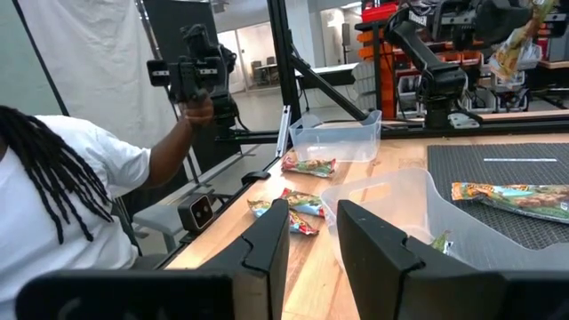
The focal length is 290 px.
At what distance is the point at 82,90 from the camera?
2037 mm

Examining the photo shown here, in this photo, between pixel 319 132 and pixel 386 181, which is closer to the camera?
pixel 386 181

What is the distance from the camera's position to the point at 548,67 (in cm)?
176.8

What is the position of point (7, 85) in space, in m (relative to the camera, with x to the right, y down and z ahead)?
(-1.636, -0.444, 1.667)

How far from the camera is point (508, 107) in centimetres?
194.6

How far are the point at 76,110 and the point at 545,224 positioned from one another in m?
2.47

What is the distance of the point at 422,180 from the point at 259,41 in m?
4.27

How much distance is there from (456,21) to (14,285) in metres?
0.75

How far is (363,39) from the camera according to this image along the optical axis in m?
2.50

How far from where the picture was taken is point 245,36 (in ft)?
13.81

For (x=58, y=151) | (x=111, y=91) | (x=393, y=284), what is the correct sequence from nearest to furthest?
(x=393, y=284) < (x=58, y=151) < (x=111, y=91)

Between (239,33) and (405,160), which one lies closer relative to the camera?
(405,160)

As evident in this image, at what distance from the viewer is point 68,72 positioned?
1963 millimetres

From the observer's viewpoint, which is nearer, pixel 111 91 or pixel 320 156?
pixel 320 156

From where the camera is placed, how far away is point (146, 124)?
8.236 feet

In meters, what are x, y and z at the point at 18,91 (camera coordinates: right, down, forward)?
(-1.613, -0.423, 1.706)

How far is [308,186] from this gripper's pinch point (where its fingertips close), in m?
0.44

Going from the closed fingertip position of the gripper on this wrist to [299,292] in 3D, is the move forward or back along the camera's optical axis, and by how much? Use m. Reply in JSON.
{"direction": "forward", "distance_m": 0.197}

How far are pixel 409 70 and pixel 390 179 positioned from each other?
222.0 cm

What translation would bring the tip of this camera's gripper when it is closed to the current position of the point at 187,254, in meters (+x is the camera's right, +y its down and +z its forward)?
(-0.151, 0.113, 0.293)

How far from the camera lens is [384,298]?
67mm

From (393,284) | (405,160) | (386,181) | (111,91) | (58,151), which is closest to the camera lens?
(393,284)

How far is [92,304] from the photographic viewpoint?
3.5cm

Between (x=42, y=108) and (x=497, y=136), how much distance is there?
2.35 metres

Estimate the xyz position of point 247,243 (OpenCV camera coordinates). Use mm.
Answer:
(-10, 20, 70)

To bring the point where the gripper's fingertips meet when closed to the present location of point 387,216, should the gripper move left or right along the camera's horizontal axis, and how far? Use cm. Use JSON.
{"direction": "right", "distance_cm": 12.1}

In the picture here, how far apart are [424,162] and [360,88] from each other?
2.31 meters
